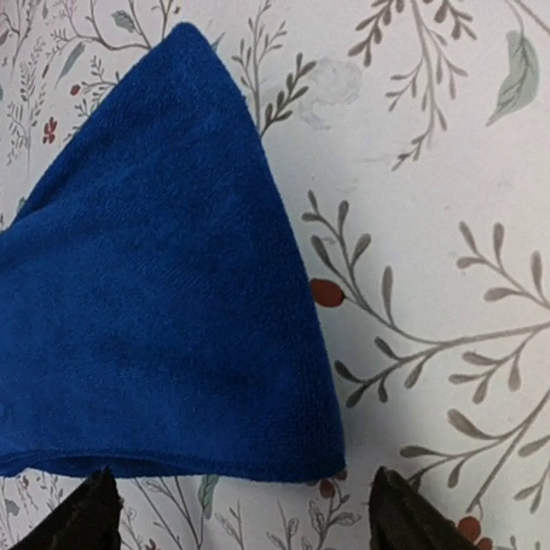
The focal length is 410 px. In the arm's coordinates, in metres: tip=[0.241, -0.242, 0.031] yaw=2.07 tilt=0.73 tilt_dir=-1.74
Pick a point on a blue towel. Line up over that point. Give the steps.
Blue towel: pixel (132, 331)
Where the gripper would land: (285, 464)
Error right in the picture ≈ -0.060 m
Error up in the picture ≈ 0.035 m
Picture right, in the arm's axes = (cos(yaw), sin(yaw)) = (cos(2.07), sin(2.07)) = (-0.479, 0.878)
Picture up, in the arm's axes = (-sin(yaw), cos(yaw)) = (-0.878, -0.479)
Move = error right × picture right + error up × picture up = -0.060 × (-0.479, 0.878) + 0.035 × (-0.878, -0.479) = (-0.002, -0.069) m
Goal = tip + move = (0.241, -0.242) + (-0.002, -0.069) = (0.239, -0.311) m
Distance to move = √((-0.002)² + (-0.069)²) = 0.069 m
Lined up before moving (within 0.02 m)? 0.069 ≥ 0.02, so no
